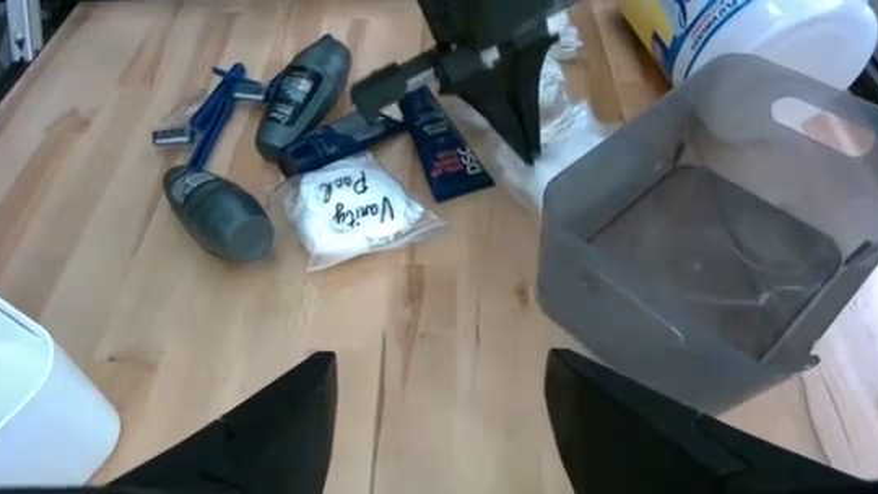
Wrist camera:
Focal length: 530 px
> how far do the fingers have to go forward to get to the white packet @ (356,213)
Reply in plain English.
240 millimetres forward.
> Is the robot's tool lined up with the white packet @ (356,213), allowing 23 millimetres of error? Write 1 for yes and 0 for no.
0
